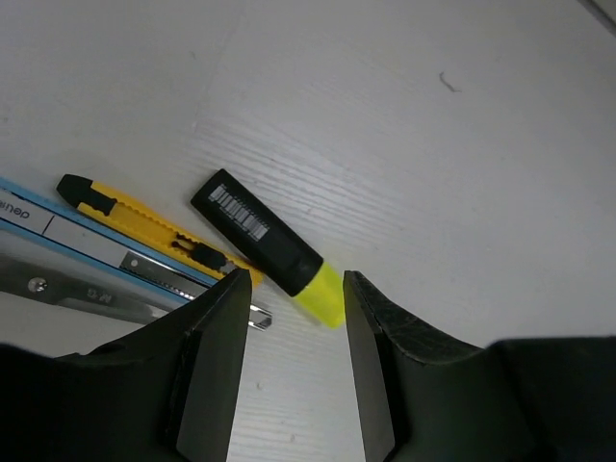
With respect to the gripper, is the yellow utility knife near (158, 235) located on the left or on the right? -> left
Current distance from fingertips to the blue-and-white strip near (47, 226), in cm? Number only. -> 10.6
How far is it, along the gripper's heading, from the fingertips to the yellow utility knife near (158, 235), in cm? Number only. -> 3.1
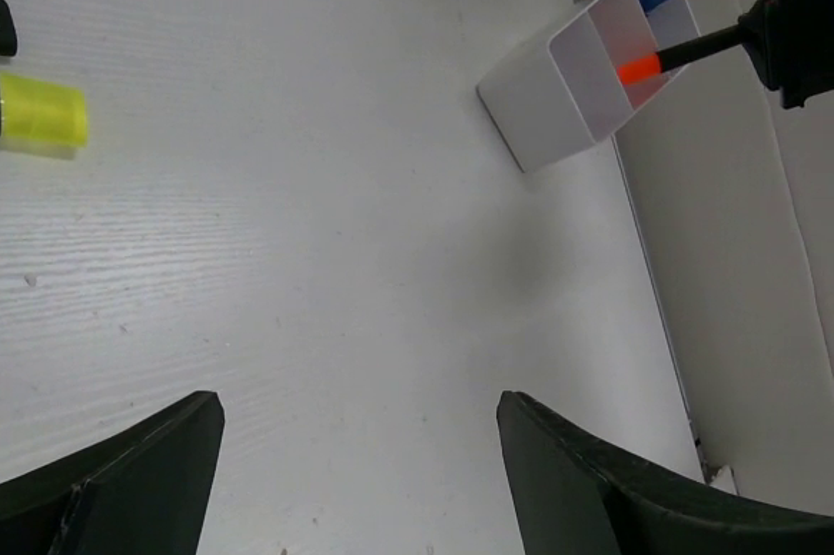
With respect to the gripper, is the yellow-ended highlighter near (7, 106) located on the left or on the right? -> left
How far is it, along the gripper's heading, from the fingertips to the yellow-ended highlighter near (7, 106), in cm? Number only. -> 12.9
